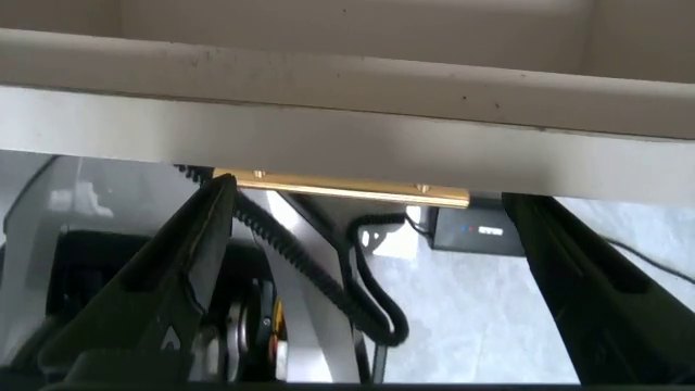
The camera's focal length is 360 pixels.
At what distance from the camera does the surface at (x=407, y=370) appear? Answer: 870 mm
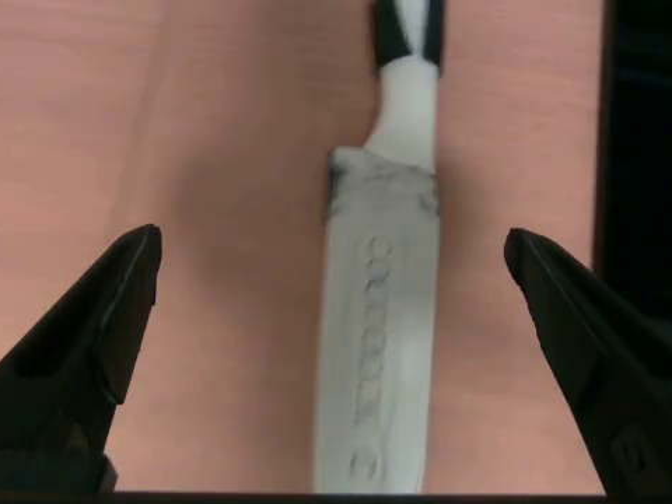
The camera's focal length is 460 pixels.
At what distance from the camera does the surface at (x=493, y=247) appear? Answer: 208 mm
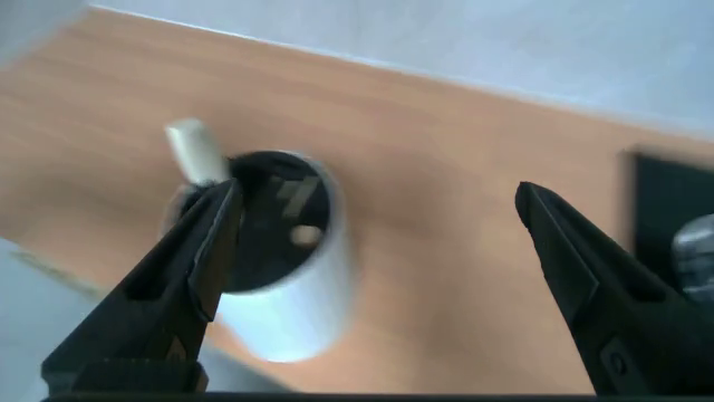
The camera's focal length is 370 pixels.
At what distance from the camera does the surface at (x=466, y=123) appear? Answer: 670 mm
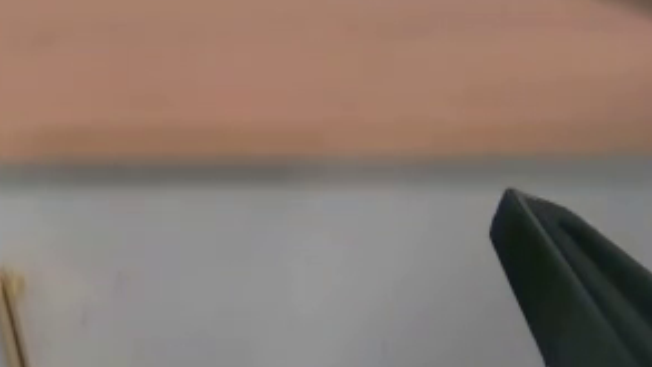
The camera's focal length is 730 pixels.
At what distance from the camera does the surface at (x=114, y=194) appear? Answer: 309 mm
